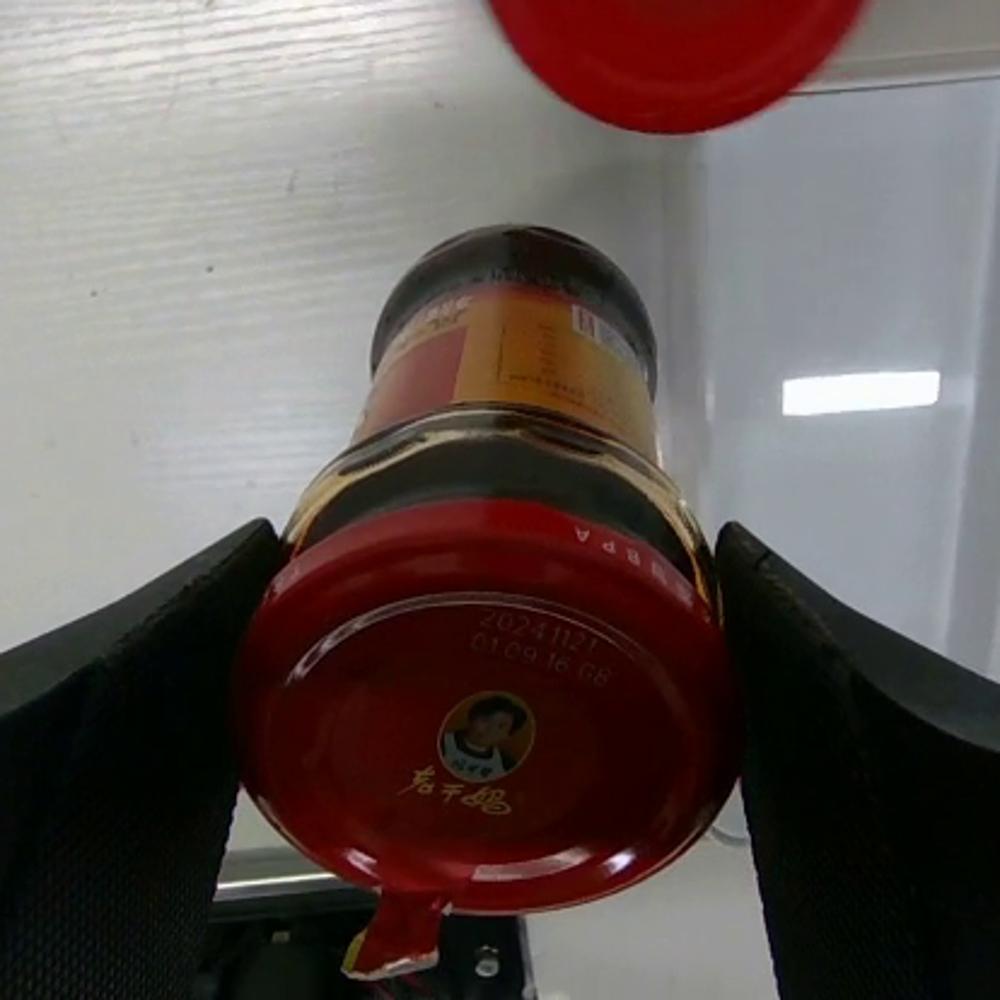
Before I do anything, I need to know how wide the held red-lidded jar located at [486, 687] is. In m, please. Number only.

0.063

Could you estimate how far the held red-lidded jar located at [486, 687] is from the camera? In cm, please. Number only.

11.3

